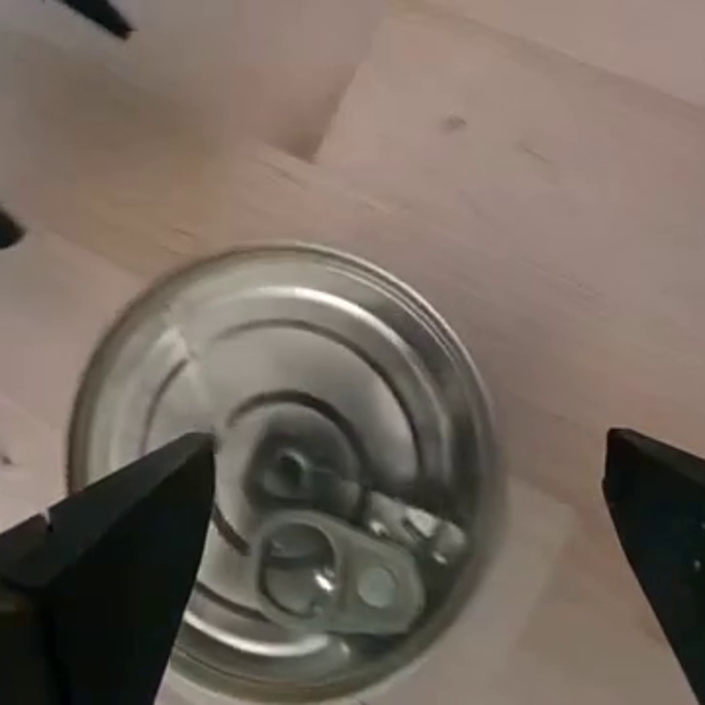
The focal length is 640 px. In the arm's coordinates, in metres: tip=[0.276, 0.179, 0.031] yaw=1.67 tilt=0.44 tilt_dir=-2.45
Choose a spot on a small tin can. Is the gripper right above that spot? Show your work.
Small tin can: pixel (284, 467)
Spot straight below the gripper: (419, 454)
Error right in the picture: about -0.025 m
Error up in the picture: about -0.003 m
Picture right, in the arm's axes = (cos(yaw), sin(yaw)) = (cos(1.67), sin(1.67)) = (-0.099, 0.995)
Picture up, in the arm's axes = (-sin(yaw), cos(yaw)) = (-0.995, -0.099)
Move = error right * picture right + error up * picture up = -0.025 * (-0.099, 0.995) + (-0.003) * (-0.995, -0.099) = (0.005, -0.025) m
New position = tip + move = (0.276, 0.179) + (0.005, -0.025) = (0.281, 0.154) m
Length of the move = sqrt(0.005^2 + (-0.025)^2) = 0.025 m
Lined up (within 0.02 m)? 0.025 >= 0.02, so no
